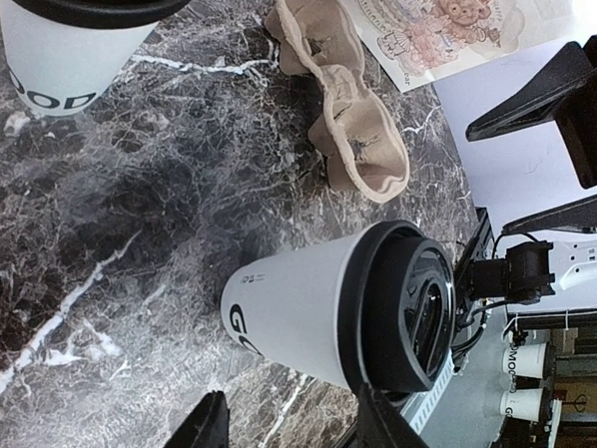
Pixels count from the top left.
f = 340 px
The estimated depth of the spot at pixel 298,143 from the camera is 28.6 cm.
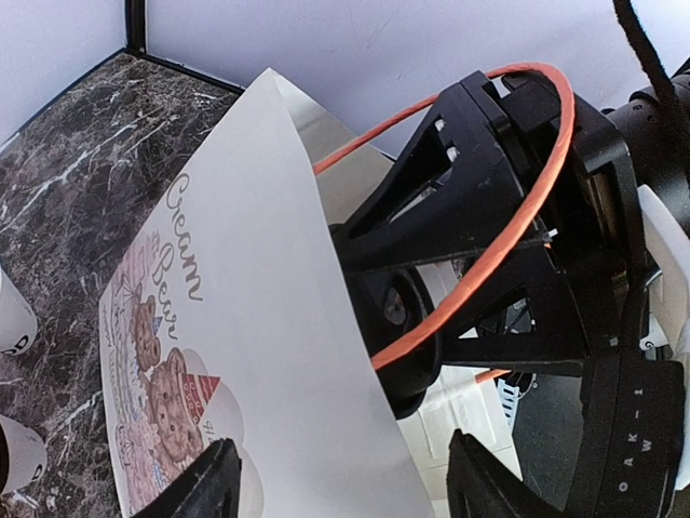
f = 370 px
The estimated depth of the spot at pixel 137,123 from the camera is 46.7 cm.
